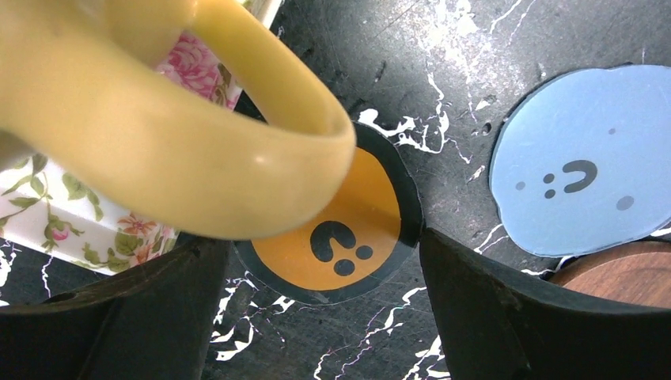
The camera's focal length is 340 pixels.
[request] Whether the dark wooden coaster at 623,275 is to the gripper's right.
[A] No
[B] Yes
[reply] B
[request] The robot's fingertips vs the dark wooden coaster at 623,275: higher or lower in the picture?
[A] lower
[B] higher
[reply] B
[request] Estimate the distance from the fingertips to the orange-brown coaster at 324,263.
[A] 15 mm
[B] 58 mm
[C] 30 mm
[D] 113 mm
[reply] A
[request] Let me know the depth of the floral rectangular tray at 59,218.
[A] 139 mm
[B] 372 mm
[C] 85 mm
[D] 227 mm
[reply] A
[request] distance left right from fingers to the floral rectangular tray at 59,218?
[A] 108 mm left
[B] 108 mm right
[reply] A
